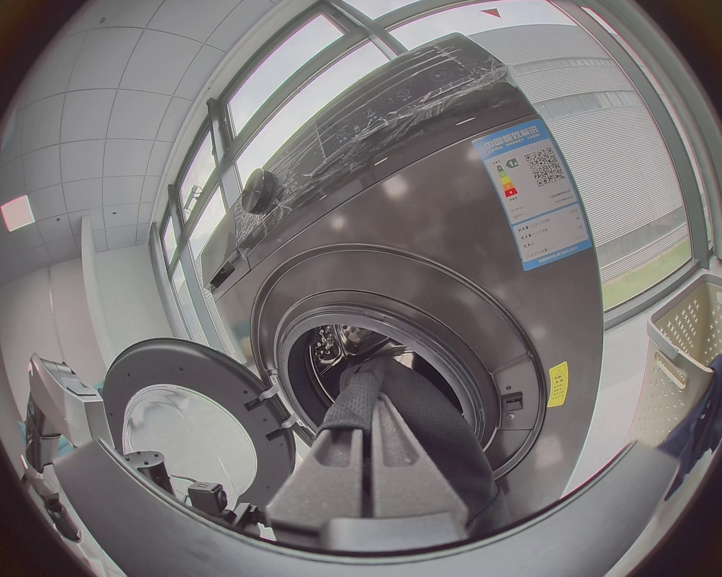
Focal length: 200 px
Q1. distance the spot at x=234, y=193 and the spot at x=527, y=316
(A) 50.7 centimeters
(B) 352.1 centimeters
(C) 184.5 centimeters
(D) 96.7 centimeters
A1. (C)

Q2. which of the spot at x=318, y=318 and the spot at x=467, y=178 does the camera see from farther away
(A) the spot at x=318, y=318
(B) the spot at x=467, y=178
A2. (A)

Q3. Give me the range from the camera to the spot at x=428, y=282.
(A) 16.9 centimeters
(B) 6.0 centimeters
(C) 10.1 centimeters
A3. (A)

Q4. How far does the camera sit from the spot at x=232, y=398?
(A) 18.3 centimeters
(B) 28.9 centimeters
(C) 45.7 centimeters
A4. (B)

Q5. Please tell me whether the spot at x=234, y=193 or the spot at x=322, y=309 is farther from the camera.
(A) the spot at x=234, y=193
(B) the spot at x=322, y=309
A5. (A)

Q6. distance camera the spot at x=527, y=316
(A) 13.2 centimeters
(B) 8.9 centimeters
A6. (A)

